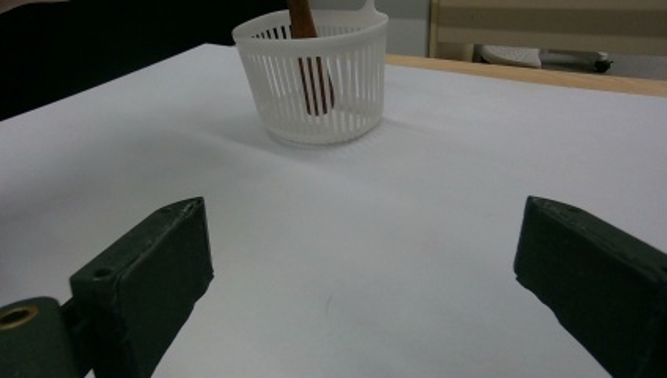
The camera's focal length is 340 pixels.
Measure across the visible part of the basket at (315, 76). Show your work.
True size ~ 11.7 cm
Edges: (250, 84), (383, 67)
Apparent size = sqrt((383 - 250)**2 + (84 - 67)**2) = 134 px
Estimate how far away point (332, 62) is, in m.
0.262
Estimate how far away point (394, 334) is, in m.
0.166
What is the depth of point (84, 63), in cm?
64.8
